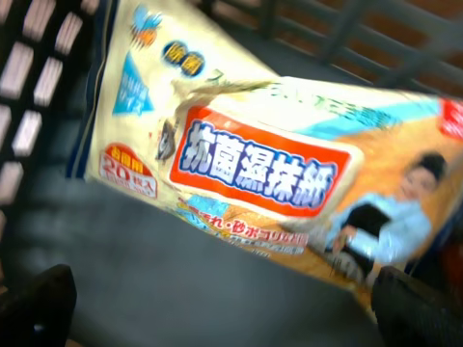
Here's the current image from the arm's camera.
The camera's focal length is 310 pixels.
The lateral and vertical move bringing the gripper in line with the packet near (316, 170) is 48 mm right and 6 mm up.
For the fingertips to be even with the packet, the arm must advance 70 mm.
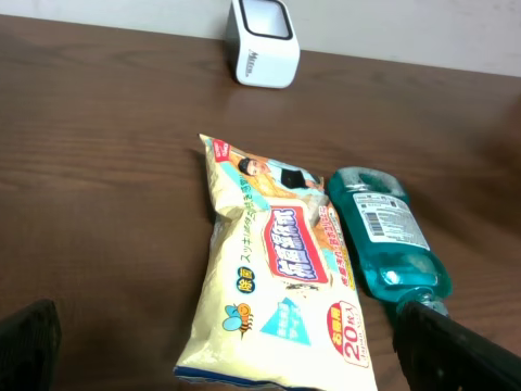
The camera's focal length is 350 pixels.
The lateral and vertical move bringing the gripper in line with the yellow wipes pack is 31 mm right and 78 mm down.
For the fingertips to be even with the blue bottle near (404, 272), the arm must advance 142 mm.
